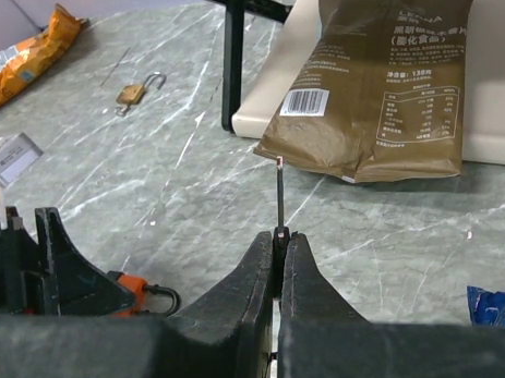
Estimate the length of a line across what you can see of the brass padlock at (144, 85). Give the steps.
True span ~ 8.0 cm
Opposite edges: (120, 105), (161, 73)
Span in the image = sqrt((161 - 120)**2 + (105 - 73)**2) = 52 px
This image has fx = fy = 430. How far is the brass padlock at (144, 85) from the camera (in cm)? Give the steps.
Depth = focal length * true span / span in the image = 430 * 8.0 / 52 = 66.2 cm
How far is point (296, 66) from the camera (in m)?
0.527
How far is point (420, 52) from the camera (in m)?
0.437
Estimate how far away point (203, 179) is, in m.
0.500
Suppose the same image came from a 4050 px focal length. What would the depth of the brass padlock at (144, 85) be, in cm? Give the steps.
Depth = focal length * true span / span in the image = 4050 * 8.0 / 52 = 623.1 cm
